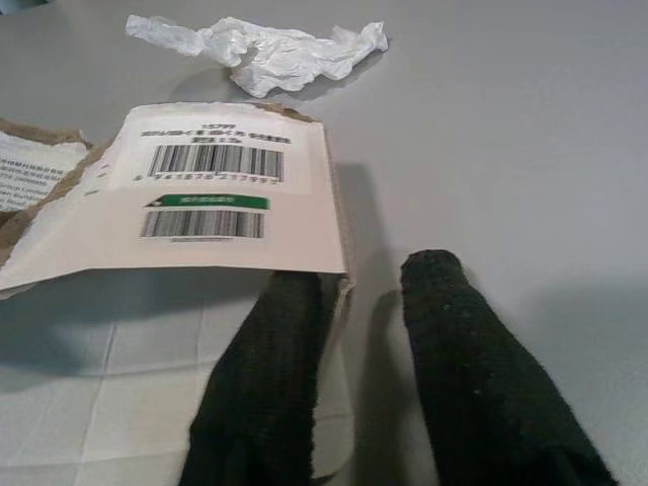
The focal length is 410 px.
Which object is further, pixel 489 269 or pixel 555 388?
pixel 489 269

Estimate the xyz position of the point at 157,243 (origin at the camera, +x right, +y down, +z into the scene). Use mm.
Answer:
(-41, -1, 99)

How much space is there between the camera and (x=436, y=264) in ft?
0.308

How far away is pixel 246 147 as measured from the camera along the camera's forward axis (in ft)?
0.395

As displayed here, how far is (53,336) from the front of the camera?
0.111 meters

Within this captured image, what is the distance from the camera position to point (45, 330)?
113 millimetres

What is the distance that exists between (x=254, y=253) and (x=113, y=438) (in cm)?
5.1

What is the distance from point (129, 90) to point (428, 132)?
0.172 meters

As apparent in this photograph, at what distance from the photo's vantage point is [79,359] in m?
0.105

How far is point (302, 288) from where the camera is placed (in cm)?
8.7

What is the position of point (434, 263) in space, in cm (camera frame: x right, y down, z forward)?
(2.4, 0.4, 9.4)

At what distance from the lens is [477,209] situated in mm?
112

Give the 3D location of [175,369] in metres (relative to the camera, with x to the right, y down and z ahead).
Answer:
(-0.036, 0.029, 0.098)

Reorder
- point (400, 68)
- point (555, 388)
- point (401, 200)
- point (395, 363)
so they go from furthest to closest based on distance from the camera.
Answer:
point (400, 68), point (401, 200), point (395, 363), point (555, 388)

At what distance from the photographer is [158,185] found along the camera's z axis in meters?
0.110

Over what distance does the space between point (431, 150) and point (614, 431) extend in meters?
0.091

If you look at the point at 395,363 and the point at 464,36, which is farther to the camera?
the point at 464,36

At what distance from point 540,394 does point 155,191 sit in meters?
0.098

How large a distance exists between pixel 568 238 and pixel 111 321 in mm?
119

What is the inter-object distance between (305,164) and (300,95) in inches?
2.79

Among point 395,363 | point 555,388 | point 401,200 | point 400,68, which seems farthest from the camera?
point 400,68

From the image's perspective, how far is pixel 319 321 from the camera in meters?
0.087
